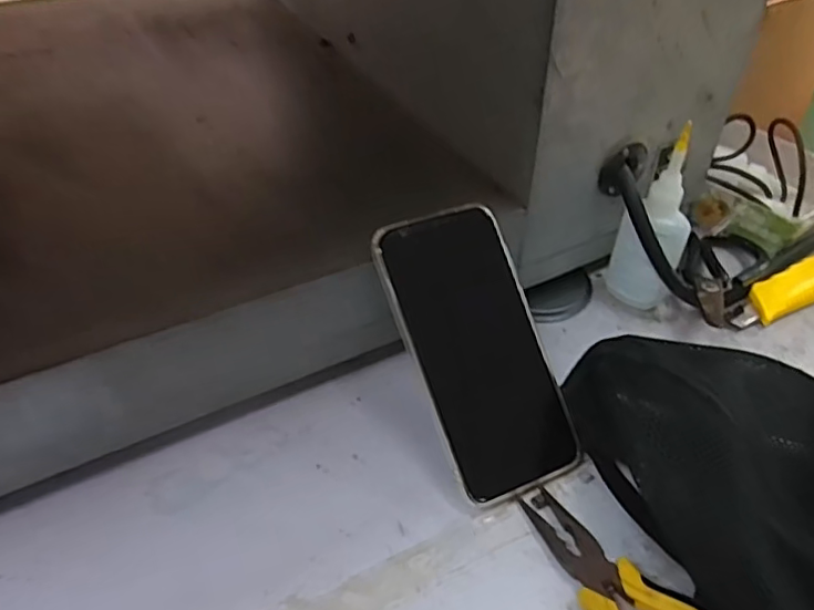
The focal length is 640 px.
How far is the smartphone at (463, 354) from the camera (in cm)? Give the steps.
Edges: (426, 216), (527, 491)
True span across the view ≈ 16.8 cm
Span in the image = √((527 − 426)² + (491 − 216)²) = 293 px
Distance = focal length × true span ÷ span in the image = 640 × 16.8 ÷ 293 = 36.7 cm
